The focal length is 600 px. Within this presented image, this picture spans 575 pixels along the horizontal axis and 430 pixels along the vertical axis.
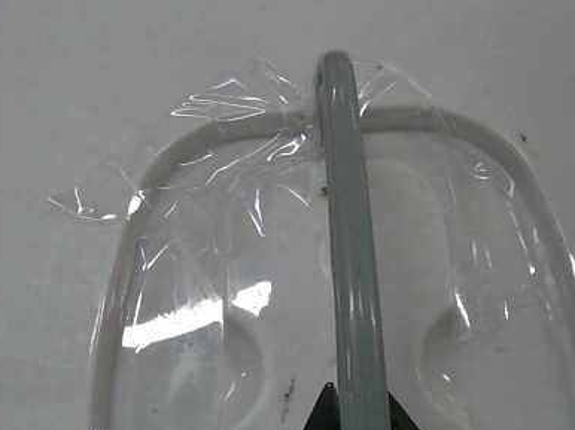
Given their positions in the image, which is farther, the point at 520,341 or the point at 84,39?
the point at 84,39

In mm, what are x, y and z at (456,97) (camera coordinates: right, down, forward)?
(42, -29, 150)

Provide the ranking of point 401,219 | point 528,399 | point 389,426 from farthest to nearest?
point 401,219 → point 528,399 → point 389,426

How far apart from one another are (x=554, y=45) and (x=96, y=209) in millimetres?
121

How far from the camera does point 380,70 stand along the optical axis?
15.4cm

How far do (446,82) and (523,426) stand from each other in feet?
0.277

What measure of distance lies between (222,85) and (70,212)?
0.160 feet

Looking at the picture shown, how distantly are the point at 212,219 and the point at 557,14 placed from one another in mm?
105

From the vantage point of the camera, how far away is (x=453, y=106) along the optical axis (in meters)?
0.149

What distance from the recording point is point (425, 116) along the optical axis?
0.488 ft

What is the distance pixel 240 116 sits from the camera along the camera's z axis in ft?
0.495

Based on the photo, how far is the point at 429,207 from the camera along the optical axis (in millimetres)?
137

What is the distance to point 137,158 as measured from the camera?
148 millimetres

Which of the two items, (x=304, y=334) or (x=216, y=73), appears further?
(x=216, y=73)

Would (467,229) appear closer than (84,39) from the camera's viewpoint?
Yes

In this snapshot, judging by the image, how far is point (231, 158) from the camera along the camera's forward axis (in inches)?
5.74

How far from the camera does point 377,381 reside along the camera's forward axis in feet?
0.252

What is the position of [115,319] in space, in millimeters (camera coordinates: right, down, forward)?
(-37, 23, 129)

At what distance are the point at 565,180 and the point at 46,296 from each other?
120 millimetres

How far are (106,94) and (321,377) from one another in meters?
0.095

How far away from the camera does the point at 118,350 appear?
4.95 inches

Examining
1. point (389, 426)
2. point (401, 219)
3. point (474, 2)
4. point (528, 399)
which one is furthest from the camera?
point (474, 2)

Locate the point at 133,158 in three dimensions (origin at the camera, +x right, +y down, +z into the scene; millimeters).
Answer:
(-37, -13, 148)
